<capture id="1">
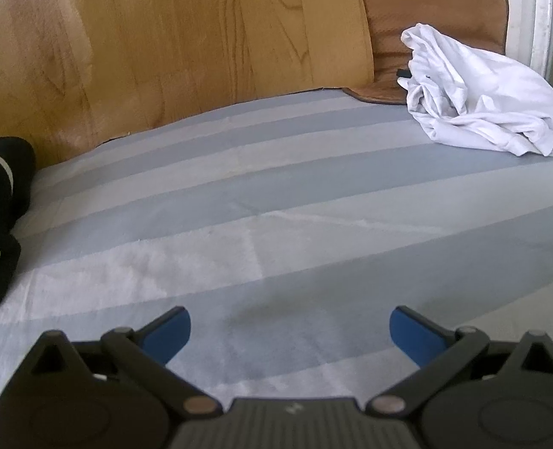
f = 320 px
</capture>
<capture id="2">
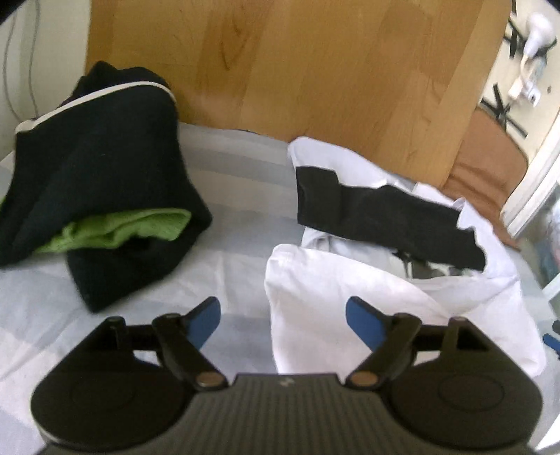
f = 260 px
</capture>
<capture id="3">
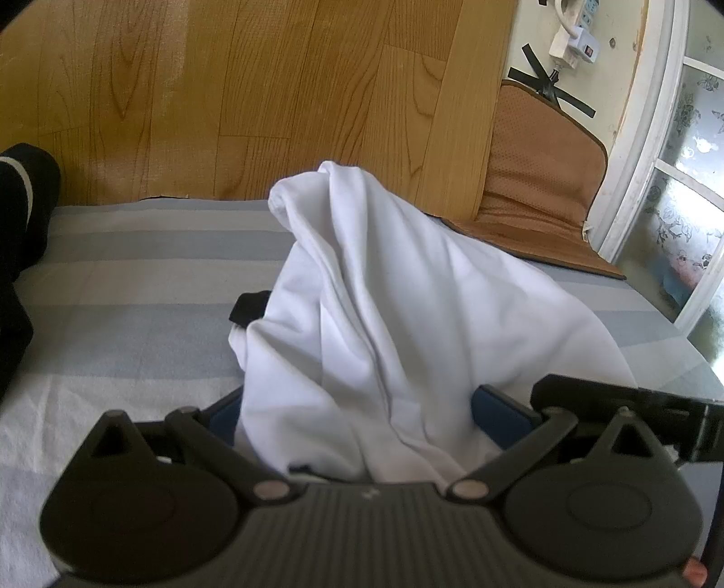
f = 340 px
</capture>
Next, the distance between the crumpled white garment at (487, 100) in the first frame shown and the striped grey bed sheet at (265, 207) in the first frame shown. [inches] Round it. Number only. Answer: 10
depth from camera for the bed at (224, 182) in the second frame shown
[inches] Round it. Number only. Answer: 12
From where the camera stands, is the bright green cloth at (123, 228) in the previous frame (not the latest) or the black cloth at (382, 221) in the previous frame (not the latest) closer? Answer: bright green cloth
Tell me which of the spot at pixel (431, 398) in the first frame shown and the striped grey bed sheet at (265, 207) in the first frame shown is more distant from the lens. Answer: striped grey bed sheet at (265, 207) in the first frame shown
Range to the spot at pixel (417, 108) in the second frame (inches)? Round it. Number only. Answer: 16
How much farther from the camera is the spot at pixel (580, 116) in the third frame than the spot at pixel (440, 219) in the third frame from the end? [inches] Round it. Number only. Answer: 10
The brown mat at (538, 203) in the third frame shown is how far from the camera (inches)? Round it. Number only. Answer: 20
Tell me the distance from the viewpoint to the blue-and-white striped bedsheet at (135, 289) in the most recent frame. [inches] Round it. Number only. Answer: 7
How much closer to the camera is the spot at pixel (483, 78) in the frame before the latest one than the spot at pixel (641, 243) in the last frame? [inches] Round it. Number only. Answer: 7
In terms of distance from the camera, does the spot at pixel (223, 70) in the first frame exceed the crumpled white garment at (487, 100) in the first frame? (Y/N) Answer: Y.
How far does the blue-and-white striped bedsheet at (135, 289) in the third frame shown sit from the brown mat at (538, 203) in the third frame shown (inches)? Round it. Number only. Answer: 22
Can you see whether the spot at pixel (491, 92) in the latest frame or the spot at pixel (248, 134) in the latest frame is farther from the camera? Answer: spot at pixel (491, 92) in the latest frame
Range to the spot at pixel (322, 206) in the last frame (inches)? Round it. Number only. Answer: 6
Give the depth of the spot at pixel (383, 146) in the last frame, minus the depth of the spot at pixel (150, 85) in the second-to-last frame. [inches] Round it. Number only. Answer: 7
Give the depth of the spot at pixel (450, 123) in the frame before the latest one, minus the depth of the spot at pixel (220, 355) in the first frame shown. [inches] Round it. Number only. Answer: 10
